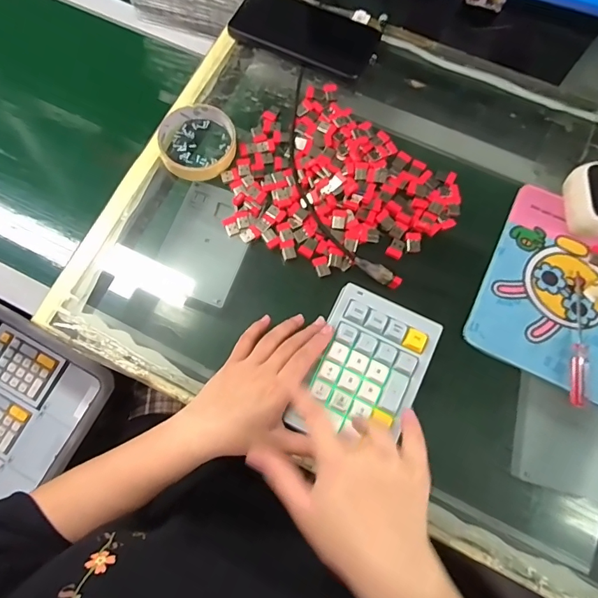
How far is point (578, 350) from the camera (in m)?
0.405
